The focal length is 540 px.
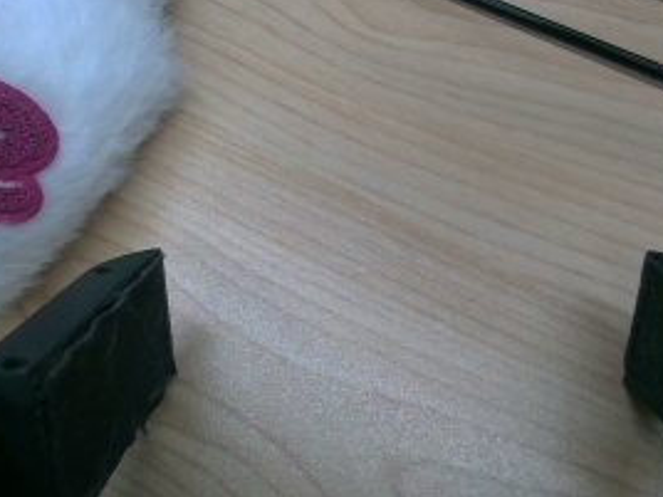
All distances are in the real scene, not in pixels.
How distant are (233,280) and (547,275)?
2.47 inches

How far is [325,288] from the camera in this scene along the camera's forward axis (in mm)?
107

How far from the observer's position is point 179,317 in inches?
4.15

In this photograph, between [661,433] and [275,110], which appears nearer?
[661,433]

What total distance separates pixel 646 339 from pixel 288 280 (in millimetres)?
63

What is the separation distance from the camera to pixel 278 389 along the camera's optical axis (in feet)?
0.322

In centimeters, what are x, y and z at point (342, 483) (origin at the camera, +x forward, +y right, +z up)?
(9.0, 0.2, -3.9)

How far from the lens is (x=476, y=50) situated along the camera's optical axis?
135mm

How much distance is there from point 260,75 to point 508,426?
9.8 cm

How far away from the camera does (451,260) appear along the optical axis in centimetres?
10.8

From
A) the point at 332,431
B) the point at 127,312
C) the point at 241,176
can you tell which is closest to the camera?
the point at 127,312

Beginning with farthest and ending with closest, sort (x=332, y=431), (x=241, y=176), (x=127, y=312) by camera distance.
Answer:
(x=241, y=176)
(x=332, y=431)
(x=127, y=312)

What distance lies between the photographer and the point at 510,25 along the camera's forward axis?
0.139 meters

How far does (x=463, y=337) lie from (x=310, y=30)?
90 mm

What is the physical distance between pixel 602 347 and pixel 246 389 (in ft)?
0.218

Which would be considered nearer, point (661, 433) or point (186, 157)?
point (661, 433)

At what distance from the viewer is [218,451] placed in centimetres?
9.4

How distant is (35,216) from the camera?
109mm

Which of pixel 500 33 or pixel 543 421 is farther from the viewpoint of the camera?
pixel 500 33

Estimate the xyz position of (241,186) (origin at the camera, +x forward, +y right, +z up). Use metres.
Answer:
(0.119, -0.020, 0.014)

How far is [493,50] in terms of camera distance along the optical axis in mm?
135

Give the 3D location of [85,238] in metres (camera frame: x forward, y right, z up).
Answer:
(0.114, -0.051, 0.002)

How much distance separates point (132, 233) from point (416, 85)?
75 mm
